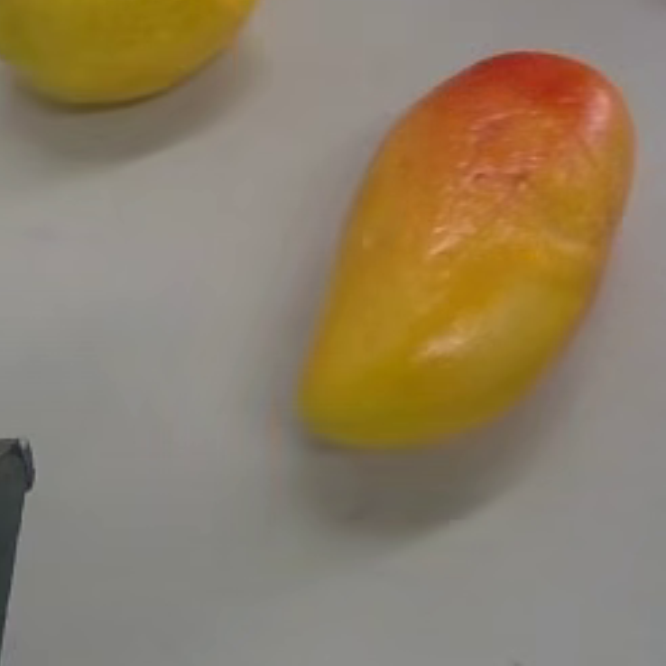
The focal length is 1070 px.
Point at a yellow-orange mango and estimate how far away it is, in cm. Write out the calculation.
Location: (483, 220)
Edges: (349, 216), (590, 297)
Size in pixels = √((590 − 349)² + (297 − 216)²) = 254 px
True size ≈ 5.3 cm
Distance from the camera = focal length × true size / size in pixels = 1070 × 5.3 / 254 = 22.3 cm
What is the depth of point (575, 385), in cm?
23.2
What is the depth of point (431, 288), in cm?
21.0
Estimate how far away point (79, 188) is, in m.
0.266
